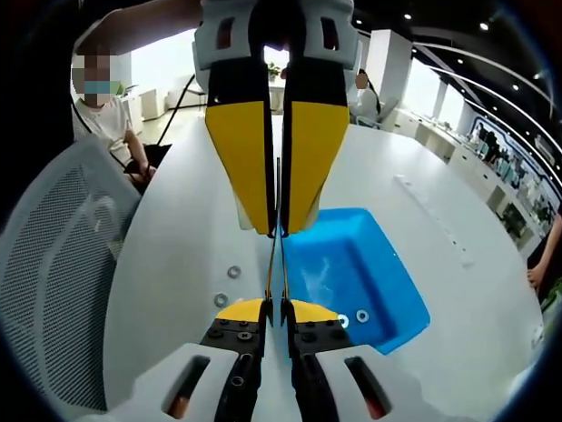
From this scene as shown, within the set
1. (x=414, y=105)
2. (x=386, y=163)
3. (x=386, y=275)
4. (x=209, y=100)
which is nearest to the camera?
(x=209, y=100)

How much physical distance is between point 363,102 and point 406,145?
1.39 m

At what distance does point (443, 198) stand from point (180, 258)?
0.63 m

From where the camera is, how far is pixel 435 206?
14.36 inches

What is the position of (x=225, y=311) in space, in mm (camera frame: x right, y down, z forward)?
(-28, 50, 84)

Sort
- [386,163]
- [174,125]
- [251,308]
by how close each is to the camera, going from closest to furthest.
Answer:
[251,308]
[386,163]
[174,125]

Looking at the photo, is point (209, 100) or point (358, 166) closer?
point (209, 100)

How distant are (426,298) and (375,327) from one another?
0.10 meters

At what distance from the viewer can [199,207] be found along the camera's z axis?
27.8cm

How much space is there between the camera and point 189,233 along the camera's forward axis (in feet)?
0.79

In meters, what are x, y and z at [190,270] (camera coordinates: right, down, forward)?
(-0.106, 0.069, 0.199)

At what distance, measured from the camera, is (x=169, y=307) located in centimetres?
16.0

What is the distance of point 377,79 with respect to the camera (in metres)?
2.94

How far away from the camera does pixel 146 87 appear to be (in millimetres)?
2725

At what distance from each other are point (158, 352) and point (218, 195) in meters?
0.25

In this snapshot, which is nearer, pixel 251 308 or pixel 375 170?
pixel 251 308

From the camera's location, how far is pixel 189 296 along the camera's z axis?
174mm

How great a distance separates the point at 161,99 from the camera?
120.32 inches

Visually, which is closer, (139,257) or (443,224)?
(139,257)

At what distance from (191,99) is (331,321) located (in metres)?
4.72

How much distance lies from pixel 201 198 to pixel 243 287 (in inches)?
6.70

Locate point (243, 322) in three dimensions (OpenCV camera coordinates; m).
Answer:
(-0.017, 0.051, 0.076)

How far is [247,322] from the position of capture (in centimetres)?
7.6
